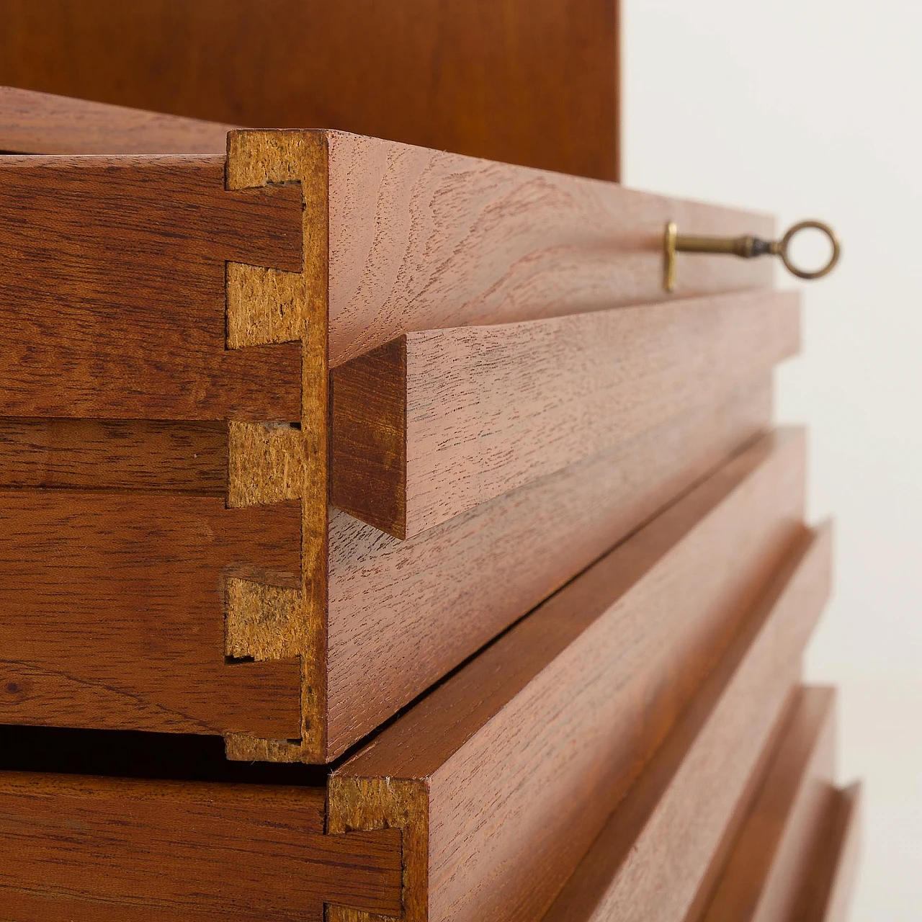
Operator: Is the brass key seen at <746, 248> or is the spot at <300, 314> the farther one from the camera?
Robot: brass key seen at <746, 248>
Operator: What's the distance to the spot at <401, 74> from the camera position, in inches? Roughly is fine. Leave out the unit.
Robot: 33
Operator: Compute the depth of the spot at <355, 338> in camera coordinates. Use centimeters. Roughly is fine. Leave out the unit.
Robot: 43
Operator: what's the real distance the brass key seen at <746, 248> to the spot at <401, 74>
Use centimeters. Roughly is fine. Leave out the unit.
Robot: 19
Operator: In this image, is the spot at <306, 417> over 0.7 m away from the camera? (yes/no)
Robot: no
